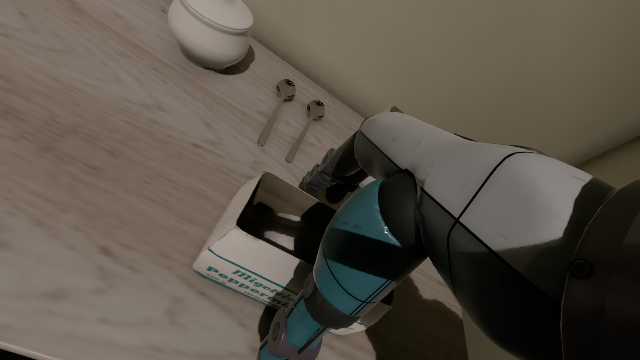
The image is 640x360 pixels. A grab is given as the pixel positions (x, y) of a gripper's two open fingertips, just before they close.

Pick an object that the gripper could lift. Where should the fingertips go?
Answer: [[264, 109], [283, 120]]

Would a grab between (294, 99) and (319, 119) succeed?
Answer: No

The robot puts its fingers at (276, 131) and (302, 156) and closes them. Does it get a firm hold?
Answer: No

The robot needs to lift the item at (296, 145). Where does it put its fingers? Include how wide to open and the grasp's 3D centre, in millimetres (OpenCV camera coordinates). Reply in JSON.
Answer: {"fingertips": [[294, 126], [311, 138]], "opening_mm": 28, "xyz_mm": [-22, -63, 359]}

